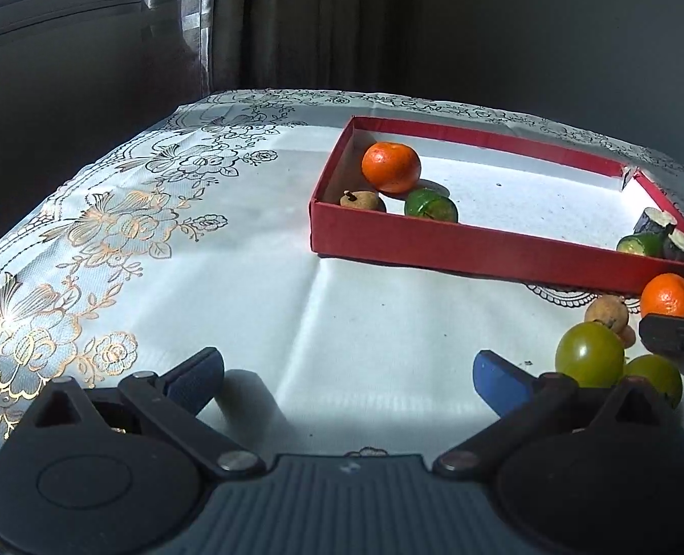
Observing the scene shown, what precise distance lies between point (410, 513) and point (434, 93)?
1387 millimetres

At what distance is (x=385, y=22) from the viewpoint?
1.023 meters

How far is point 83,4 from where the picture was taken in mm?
446

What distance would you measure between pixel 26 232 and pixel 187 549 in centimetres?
32.3

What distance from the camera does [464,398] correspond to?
0.150m

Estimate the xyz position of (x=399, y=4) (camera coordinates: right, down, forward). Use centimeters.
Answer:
(19.3, -94.1, 104.6)

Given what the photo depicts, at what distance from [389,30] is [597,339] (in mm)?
1270

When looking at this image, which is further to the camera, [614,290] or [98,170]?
[98,170]

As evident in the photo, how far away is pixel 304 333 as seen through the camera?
0.582ft

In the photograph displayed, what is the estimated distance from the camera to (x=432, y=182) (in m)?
0.303

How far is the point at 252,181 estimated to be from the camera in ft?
0.979

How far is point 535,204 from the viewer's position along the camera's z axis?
11.41 inches

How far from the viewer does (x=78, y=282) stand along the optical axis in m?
0.192

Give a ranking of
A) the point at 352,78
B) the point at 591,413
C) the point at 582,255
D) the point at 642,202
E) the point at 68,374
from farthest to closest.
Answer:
the point at 352,78
the point at 642,202
the point at 582,255
the point at 68,374
the point at 591,413

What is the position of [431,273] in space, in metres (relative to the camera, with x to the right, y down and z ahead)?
(0.052, -0.002, 0.215)

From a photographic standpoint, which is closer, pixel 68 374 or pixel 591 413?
pixel 591 413

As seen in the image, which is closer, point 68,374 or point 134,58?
point 68,374

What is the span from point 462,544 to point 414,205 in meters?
0.203

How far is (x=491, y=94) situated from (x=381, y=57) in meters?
0.408

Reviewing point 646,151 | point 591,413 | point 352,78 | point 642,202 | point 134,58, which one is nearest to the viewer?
point 591,413

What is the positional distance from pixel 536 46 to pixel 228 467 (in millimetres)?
1410

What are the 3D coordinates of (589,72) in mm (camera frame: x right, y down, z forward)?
(857, -703, 957)

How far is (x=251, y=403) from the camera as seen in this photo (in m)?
0.145
